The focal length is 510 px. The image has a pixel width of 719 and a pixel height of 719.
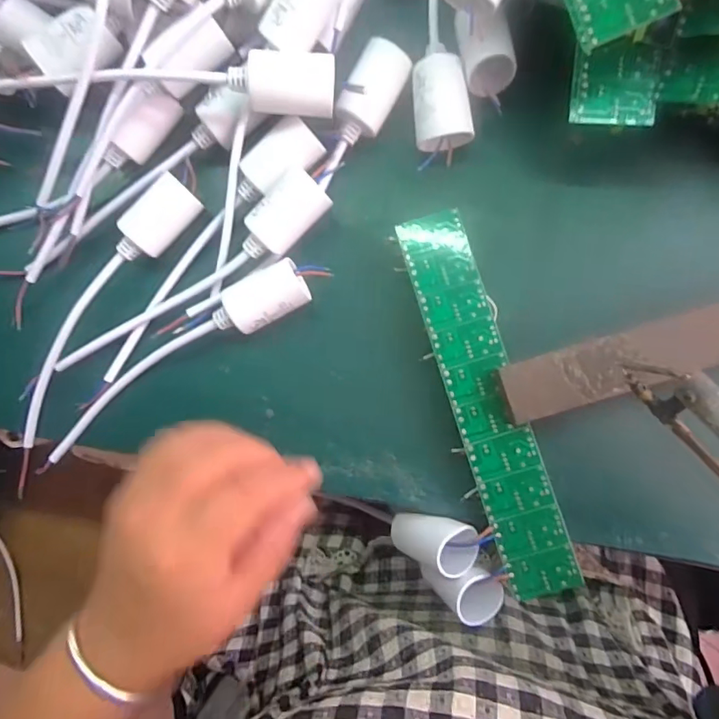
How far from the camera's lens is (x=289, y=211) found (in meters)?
0.279

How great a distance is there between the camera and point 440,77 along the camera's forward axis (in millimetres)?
276

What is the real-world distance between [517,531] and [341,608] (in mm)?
119

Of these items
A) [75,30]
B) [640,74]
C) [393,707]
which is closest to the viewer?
[393,707]

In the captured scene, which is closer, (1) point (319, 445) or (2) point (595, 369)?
(2) point (595, 369)

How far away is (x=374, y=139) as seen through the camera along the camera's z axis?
0.293 metres

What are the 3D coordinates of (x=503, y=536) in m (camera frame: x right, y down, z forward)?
(0.074, 0.091, 0.263)

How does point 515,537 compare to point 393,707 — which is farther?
point 515,537

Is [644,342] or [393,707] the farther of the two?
[644,342]

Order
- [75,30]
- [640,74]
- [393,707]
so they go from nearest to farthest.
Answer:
[393,707] → [640,74] → [75,30]

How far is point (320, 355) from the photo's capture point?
29.7 cm

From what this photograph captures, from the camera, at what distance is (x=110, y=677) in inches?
8.79

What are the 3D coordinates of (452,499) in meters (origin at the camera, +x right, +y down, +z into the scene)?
(0.051, 0.077, 0.280)

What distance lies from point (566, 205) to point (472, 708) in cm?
25.5

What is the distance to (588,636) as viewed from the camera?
0.297 metres

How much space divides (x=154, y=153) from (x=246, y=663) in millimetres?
313

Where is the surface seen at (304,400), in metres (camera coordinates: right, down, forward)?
(-0.032, 0.024, 0.296)

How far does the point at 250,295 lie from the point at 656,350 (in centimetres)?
21.0

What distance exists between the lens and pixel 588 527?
27.4 centimetres

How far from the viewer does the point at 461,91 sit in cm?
27.9

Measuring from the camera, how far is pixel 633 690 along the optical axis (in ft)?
0.879

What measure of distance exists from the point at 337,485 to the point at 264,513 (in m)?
0.073

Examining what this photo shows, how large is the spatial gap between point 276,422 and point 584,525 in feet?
0.585
